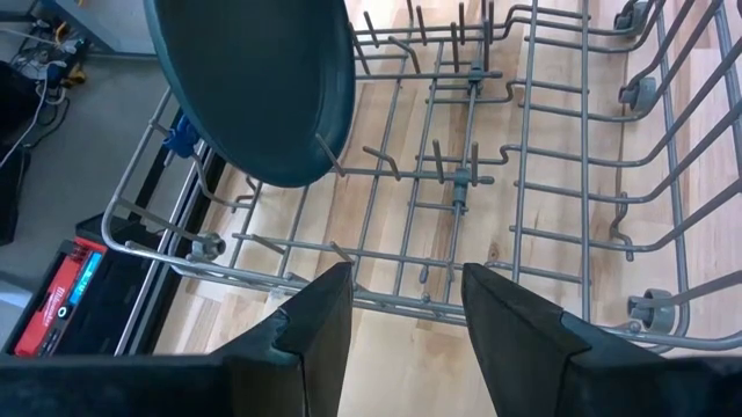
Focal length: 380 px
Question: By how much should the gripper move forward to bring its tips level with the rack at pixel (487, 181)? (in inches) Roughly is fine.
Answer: approximately 8 inches

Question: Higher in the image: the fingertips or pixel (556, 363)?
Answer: the fingertips

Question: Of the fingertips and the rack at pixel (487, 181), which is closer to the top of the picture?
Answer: the rack at pixel (487, 181)

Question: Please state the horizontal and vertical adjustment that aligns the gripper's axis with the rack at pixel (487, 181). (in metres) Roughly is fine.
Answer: 0.08 metres to the right / 0.02 metres down

